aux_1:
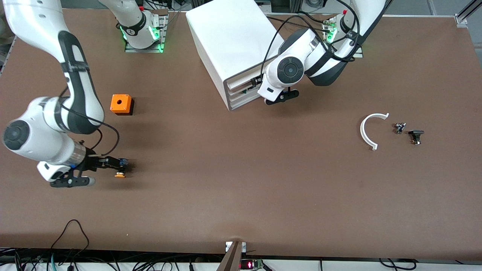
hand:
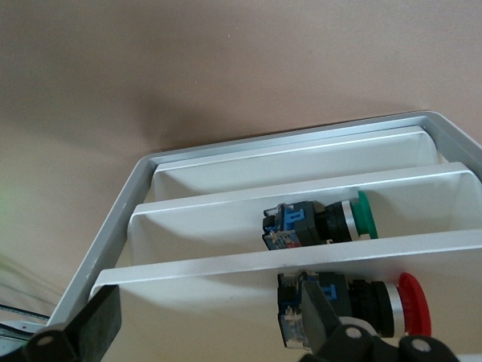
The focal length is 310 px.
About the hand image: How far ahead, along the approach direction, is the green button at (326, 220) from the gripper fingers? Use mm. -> around 59 mm
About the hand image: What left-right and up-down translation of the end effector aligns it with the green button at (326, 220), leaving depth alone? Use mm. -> 77 mm to the right, 23 mm up
